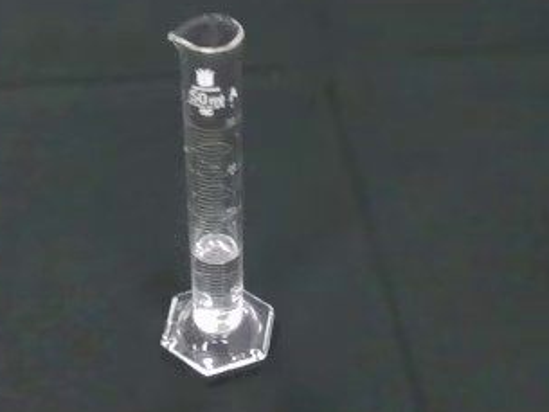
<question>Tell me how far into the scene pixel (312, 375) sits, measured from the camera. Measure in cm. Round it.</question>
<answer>57 centimeters</answer>
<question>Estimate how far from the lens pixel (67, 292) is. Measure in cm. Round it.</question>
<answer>61 centimeters</answer>
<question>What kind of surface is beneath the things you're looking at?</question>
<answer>A dark, plain surface with faint creases.</answer>
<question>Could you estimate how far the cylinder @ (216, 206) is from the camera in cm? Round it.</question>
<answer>51 centimeters</answer>
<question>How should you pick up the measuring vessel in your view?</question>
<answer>Gently grip its body and keep it upright.</answer>
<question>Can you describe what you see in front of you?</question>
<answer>A clear graduated cylinder with a pouring spout and a hexagonal base stands upright, partly filled with clear liquid. It has white markings, including a 50 ml label. The background is dark and otherwise plain.</answer>
